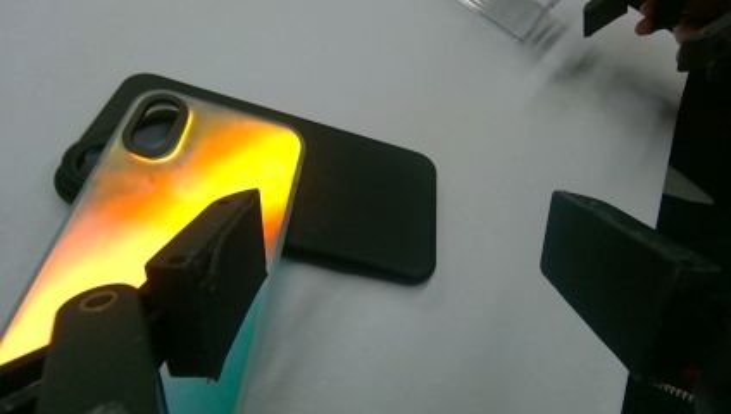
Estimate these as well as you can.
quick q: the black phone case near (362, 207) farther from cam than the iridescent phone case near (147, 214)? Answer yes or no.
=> yes
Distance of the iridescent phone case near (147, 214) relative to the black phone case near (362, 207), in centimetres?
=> 9.0 centimetres
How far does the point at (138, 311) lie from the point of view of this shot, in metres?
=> 0.063 metres
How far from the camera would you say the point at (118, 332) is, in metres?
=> 0.058 metres
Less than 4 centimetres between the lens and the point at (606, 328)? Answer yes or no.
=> no
